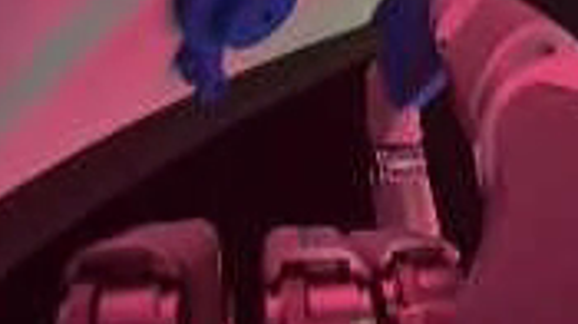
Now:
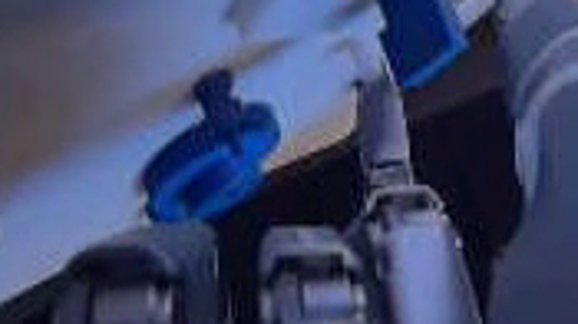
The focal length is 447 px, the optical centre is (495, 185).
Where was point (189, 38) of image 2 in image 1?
out of view
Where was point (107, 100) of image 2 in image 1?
out of view
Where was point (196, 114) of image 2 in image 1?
out of view
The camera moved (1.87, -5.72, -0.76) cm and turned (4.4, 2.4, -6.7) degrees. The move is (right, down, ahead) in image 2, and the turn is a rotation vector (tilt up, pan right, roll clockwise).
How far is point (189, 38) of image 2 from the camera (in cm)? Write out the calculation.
Same point in image 1: out of view, so can't triangulate
Depth ≈ 10.0 cm
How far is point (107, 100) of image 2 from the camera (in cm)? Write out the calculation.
Same point in image 1: out of view, so can't triangulate
Depth ≈ 9.3 cm
